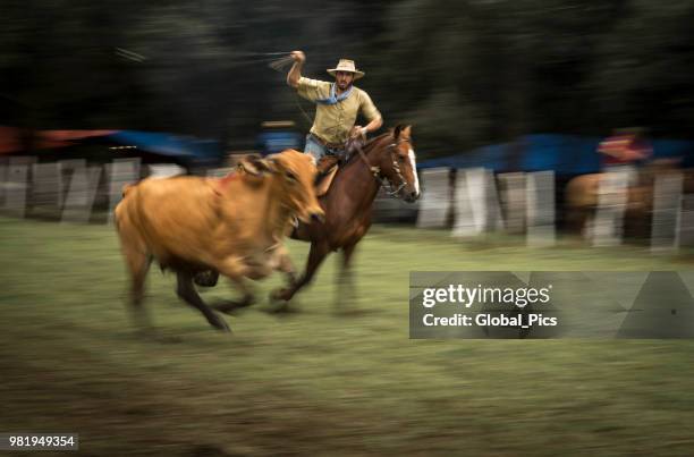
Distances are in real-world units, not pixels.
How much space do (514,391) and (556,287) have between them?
124 inches

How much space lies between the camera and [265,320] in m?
10.7

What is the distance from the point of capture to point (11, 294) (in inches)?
467

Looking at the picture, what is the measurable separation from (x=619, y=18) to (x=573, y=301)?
8764 mm

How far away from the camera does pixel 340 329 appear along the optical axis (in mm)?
10258

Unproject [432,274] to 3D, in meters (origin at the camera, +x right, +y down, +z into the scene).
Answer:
(1.03, 0.56, 12.60)

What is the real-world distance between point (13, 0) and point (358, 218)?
12.8 m

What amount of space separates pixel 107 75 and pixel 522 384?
1737 cm

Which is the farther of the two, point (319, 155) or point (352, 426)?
point (319, 155)

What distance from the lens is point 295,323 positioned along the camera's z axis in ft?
34.6

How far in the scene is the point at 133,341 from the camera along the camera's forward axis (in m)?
9.63

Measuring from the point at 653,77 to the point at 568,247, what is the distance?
3.41 metres

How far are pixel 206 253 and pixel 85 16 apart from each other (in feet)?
44.6

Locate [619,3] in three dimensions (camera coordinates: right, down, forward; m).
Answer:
(4.72, -3.89, 18.22)

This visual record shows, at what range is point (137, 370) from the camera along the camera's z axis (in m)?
8.55

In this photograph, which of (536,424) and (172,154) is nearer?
(536,424)

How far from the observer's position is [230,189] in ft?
31.1

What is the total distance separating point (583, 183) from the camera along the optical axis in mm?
17172

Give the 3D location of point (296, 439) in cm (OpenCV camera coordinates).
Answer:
(-33, 139, 693)

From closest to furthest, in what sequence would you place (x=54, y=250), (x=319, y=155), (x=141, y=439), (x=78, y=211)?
(x=141, y=439) → (x=319, y=155) → (x=54, y=250) → (x=78, y=211)

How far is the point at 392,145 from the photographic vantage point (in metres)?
11.4

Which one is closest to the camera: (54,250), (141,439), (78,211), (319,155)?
(141,439)
